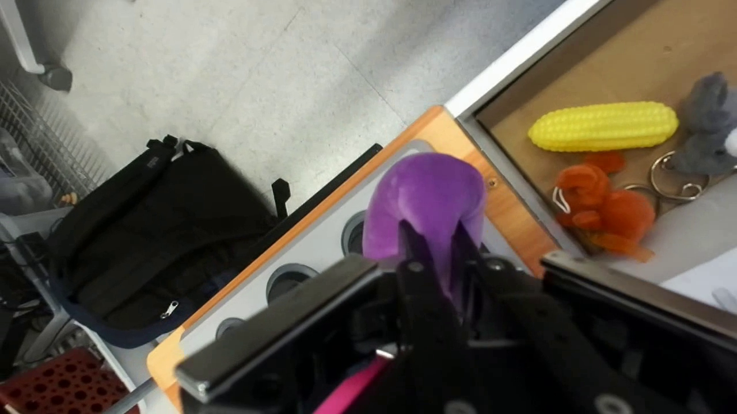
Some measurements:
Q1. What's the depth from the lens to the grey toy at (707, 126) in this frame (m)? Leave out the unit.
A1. 0.259

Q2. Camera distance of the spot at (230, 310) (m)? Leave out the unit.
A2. 0.351

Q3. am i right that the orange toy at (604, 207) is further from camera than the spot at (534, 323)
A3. yes

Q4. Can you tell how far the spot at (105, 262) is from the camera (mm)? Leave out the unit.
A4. 790

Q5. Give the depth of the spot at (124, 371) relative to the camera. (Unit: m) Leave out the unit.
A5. 0.911

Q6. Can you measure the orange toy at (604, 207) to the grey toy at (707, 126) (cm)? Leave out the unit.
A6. 7.4

